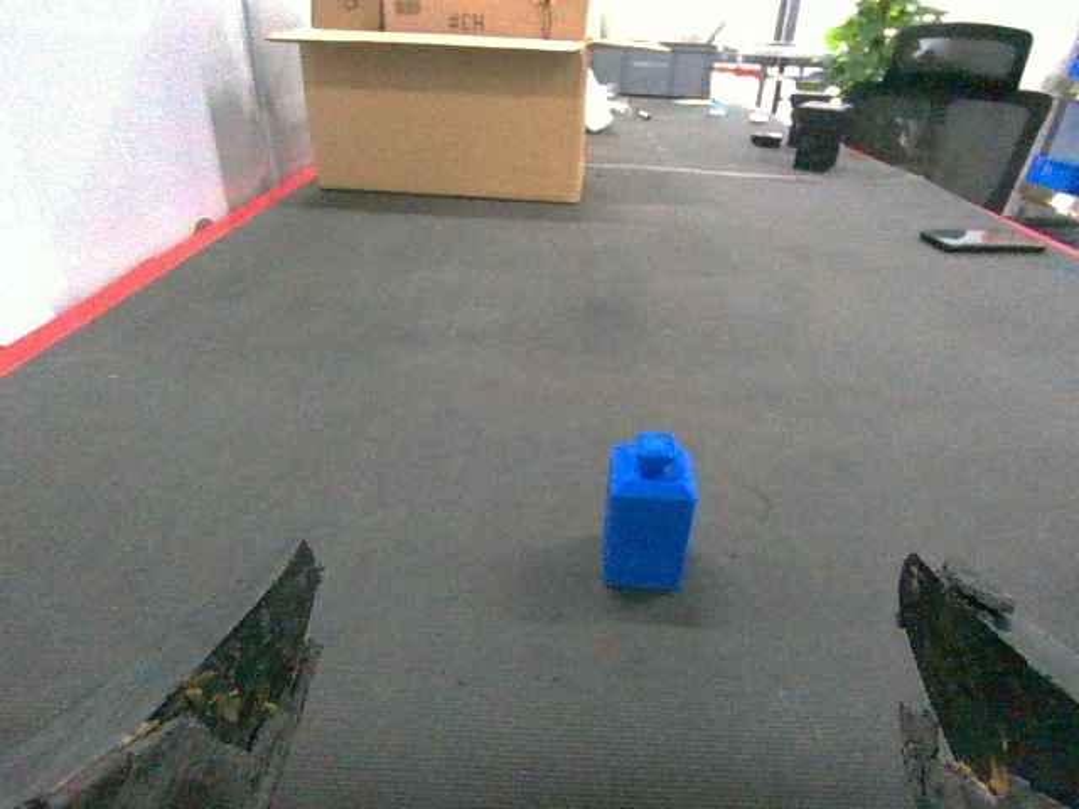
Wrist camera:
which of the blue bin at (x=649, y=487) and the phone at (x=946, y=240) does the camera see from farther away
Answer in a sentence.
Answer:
Comparing the phone at (x=946, y=240) and the blue bin at (x=649, y=487), the more distant object is the phone.
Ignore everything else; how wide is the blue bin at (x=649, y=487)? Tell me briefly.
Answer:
Width-wise, the blue bin at (x=649, y=487) comes in at 4.6 centimeters.
